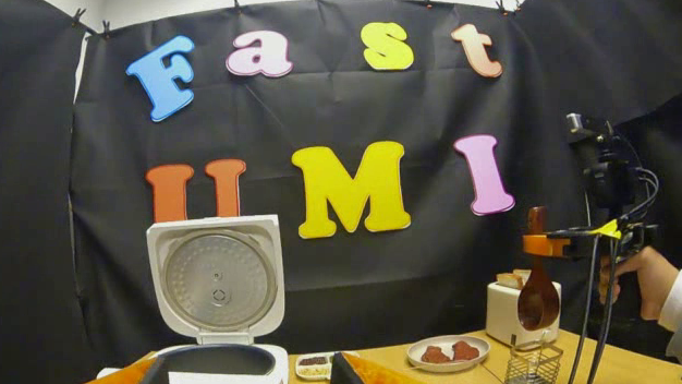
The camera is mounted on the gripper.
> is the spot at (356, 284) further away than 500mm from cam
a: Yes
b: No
a
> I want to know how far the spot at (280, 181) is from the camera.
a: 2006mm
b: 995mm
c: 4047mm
b
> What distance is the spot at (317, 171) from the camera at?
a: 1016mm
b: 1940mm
a
